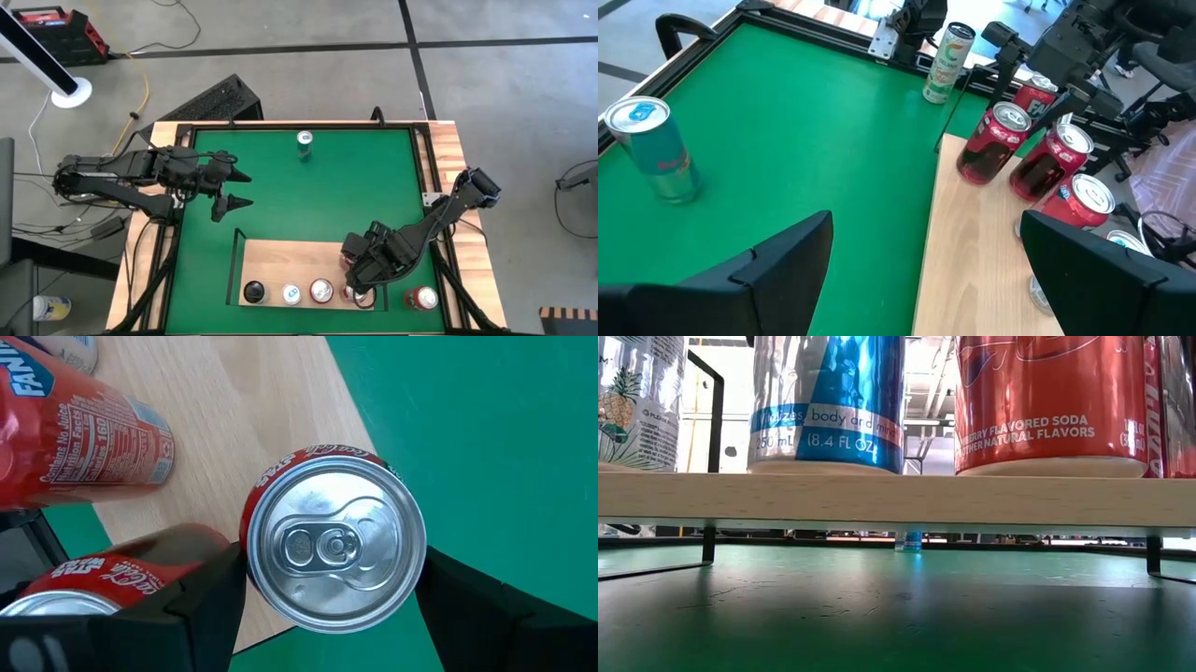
How far away from the fingertips is the red cola can at [333, 551] in inches? ~0.6 inches
